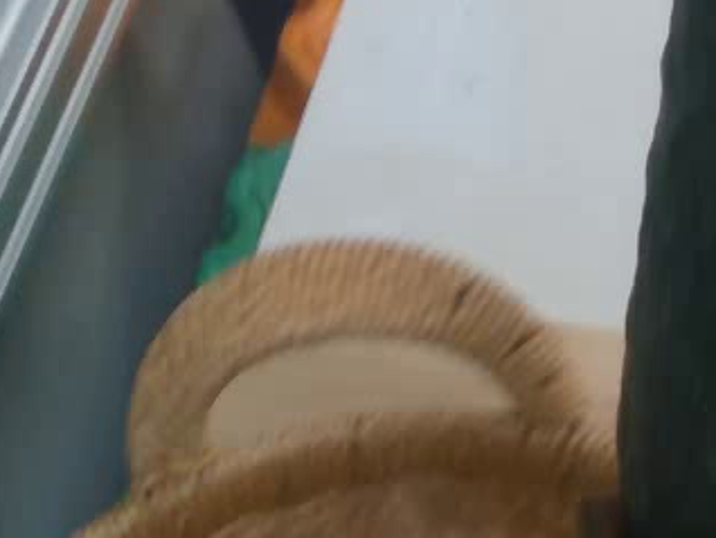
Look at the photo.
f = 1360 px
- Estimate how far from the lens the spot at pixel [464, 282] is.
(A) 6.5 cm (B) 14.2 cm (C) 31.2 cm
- C
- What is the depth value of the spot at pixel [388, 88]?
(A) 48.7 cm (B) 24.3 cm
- A
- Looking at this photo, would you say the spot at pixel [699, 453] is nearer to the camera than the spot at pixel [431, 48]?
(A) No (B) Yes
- B
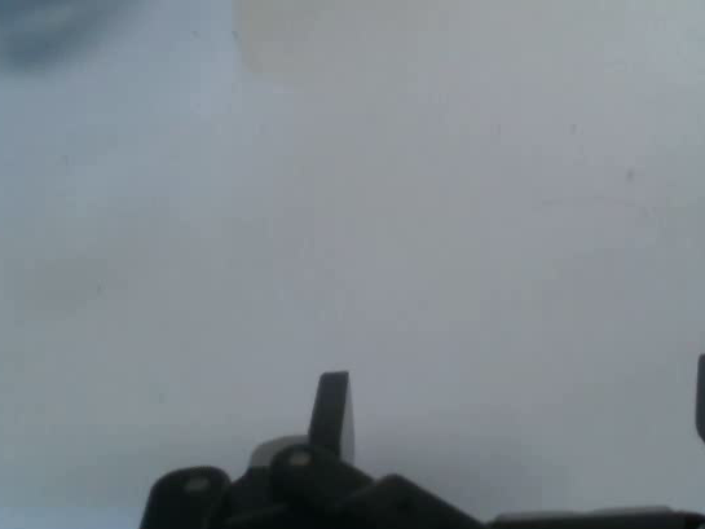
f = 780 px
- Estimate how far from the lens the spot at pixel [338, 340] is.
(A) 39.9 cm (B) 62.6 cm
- A
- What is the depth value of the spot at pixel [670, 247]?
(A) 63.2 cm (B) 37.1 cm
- B
